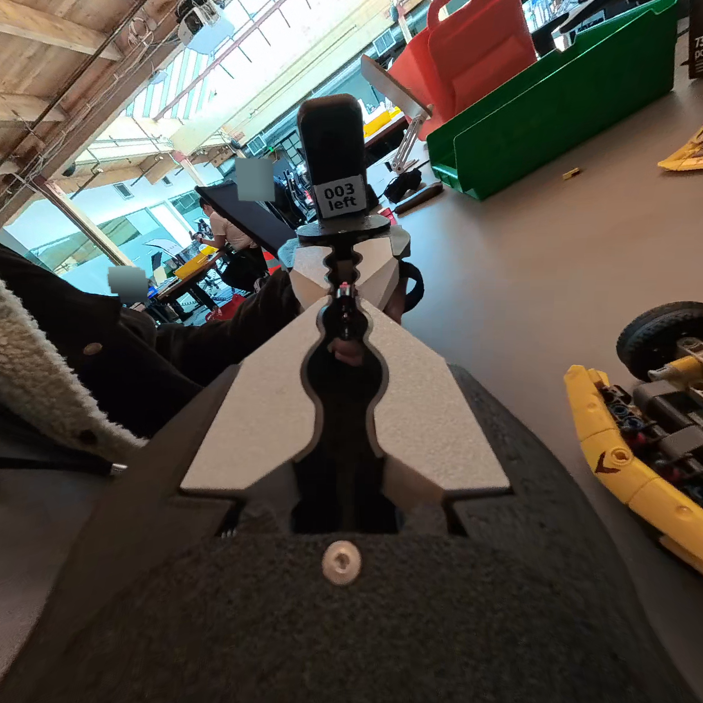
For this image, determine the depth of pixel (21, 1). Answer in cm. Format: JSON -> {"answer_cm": 294.4}
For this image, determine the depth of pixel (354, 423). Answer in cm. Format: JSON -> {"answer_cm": 25.3}
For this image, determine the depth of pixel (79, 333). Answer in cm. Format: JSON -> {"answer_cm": 28.9}
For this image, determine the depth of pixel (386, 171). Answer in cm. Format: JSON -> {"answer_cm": 126.5}
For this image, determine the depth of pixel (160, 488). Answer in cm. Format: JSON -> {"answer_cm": 6.5}
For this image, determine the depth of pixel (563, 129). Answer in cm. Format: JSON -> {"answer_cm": 44.0}
